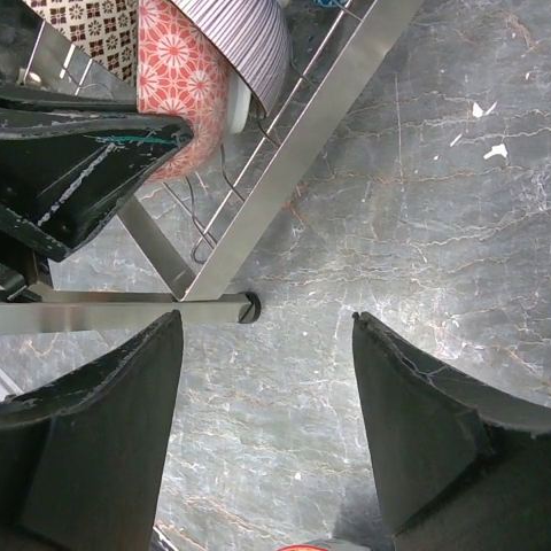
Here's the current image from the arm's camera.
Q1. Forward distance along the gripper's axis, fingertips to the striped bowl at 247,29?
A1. 129 mm.

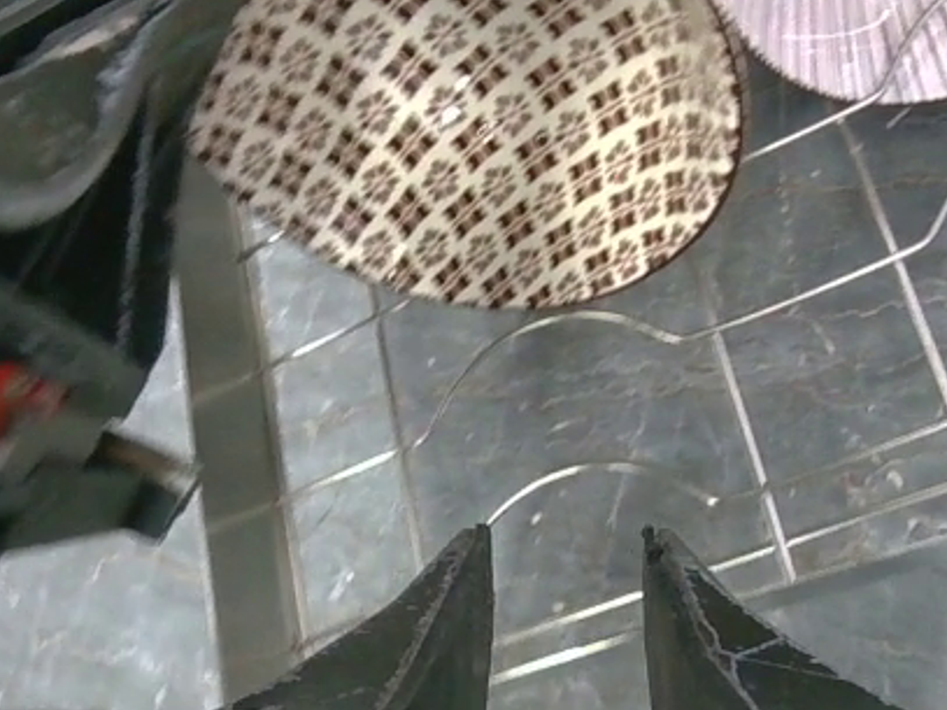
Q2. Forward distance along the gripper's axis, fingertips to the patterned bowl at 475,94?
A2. 125 mm.

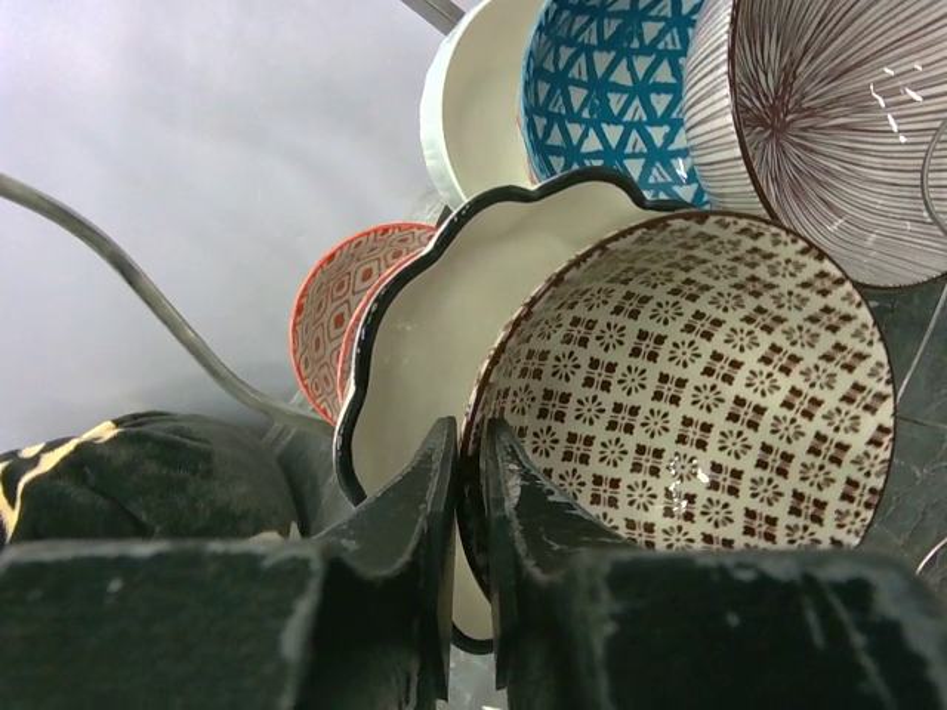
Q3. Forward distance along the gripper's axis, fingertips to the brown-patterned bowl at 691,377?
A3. 18 mm.

